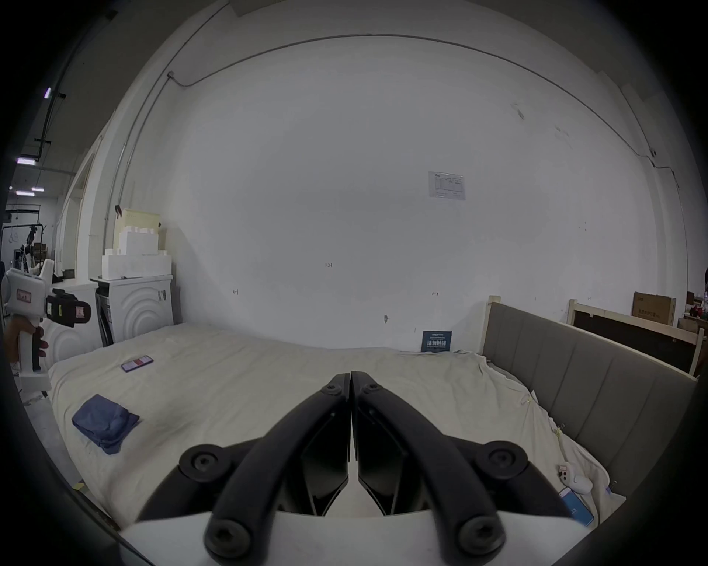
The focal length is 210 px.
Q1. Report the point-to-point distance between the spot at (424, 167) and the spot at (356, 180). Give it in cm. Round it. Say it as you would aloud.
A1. forty-one centimetres

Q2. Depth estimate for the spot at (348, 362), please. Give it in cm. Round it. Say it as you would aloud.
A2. ninety-six centimetres

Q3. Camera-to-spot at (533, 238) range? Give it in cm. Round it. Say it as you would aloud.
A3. one hundred two centimetres

